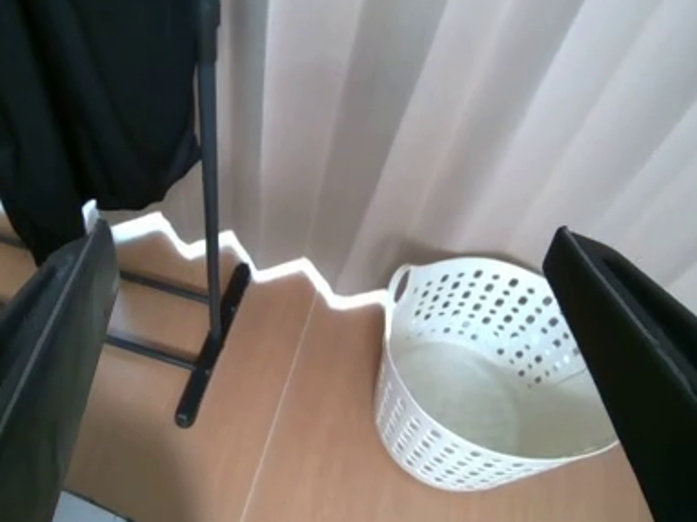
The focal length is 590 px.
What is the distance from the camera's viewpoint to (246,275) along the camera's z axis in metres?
1.344

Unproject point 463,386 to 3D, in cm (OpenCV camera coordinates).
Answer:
(24.5, 27.3, 129.3)

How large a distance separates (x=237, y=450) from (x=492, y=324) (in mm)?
599

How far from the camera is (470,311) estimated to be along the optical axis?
1.294 metres

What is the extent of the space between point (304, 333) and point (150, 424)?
1.240 ft

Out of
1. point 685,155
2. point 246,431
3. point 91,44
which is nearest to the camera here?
point 91,44

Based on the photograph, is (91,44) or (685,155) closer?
(91,44)

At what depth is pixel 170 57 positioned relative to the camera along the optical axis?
71.8cm

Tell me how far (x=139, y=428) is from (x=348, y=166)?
0.648 meters

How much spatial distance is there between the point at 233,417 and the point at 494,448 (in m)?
0.543

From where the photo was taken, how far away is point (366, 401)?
1.239 m

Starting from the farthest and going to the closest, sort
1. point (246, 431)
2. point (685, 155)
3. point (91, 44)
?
point (246, 431) > point (685, 155) > point (91, 44)

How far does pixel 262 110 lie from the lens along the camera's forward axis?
101.6 cm

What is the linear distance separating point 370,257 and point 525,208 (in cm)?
35.1

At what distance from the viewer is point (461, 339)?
52.29 inches

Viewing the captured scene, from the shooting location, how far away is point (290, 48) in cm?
91.0

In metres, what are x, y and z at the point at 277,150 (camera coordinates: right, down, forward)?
(-0.136, -0.209, 1.104)

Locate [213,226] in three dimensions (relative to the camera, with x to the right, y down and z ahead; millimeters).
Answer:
(-200, -51, 851)

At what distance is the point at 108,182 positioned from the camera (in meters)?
0.823

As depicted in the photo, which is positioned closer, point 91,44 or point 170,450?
point 91,44

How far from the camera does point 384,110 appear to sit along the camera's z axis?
3.180ft

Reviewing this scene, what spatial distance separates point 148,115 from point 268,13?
0.781ft

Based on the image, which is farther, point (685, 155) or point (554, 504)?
point (554, 504)
